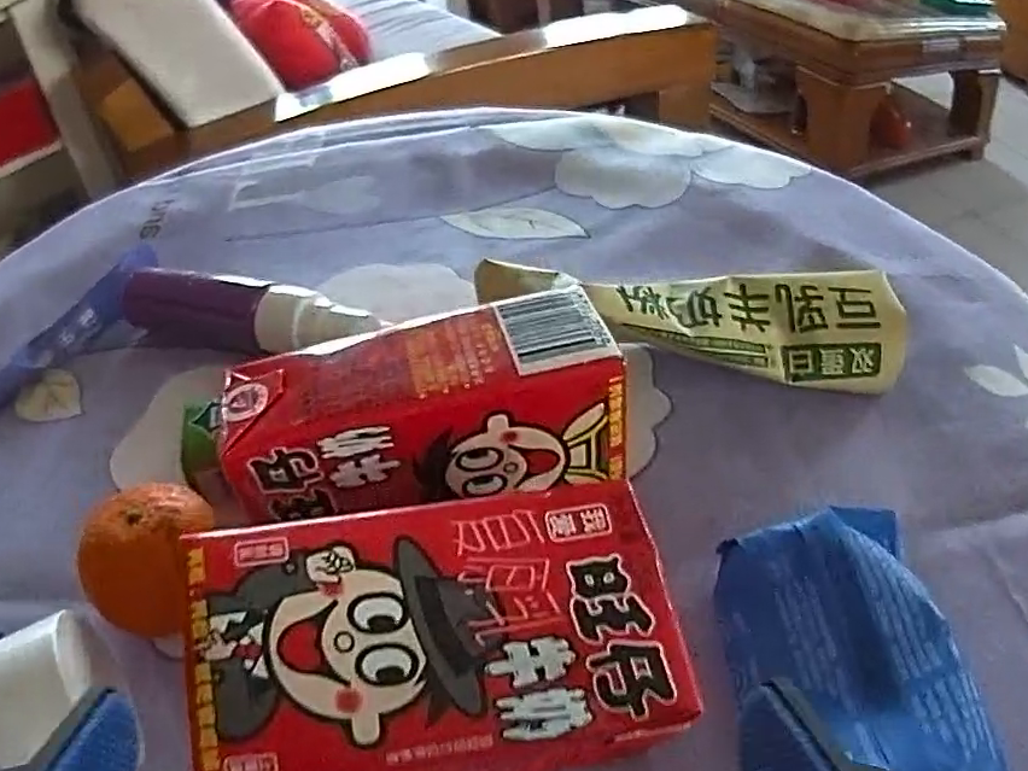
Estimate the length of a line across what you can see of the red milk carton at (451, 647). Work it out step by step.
Real size ~ 8.7 cm
Edge pixels: (186, 682), (676, 619)
Apparent size = sqrt((676 - 186)**2 + (682 - 619)**2) = 494 px
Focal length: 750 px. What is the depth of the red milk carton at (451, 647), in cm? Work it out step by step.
Depth = focal length * real size / apparent size = 750 * 8.7 / 494 = 13.2 cm
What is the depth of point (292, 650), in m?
0.124
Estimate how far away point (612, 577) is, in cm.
13.3
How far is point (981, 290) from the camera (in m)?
0.204
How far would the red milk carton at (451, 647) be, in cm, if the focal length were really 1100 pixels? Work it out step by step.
Depth = focal length * real size / apparent size = 1100 * 8.7 / 494 = 19.4 cm
